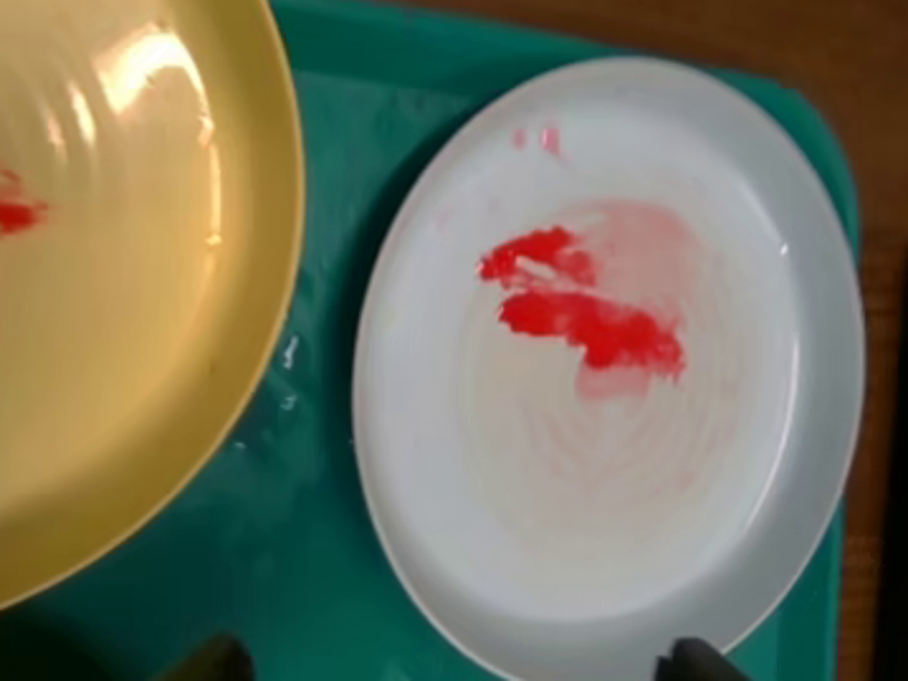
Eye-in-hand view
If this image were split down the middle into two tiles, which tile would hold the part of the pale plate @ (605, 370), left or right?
Right

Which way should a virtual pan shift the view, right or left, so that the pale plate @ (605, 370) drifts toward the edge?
Left

